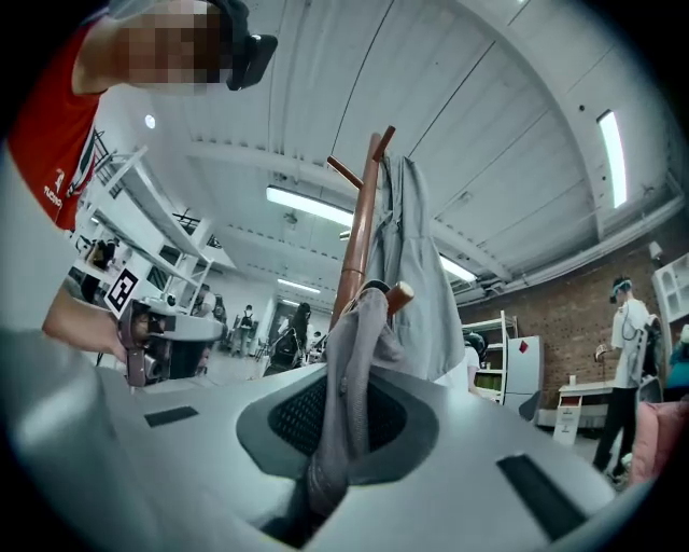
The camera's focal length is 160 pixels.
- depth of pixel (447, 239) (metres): 2.17
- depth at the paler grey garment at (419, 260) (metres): 0.23
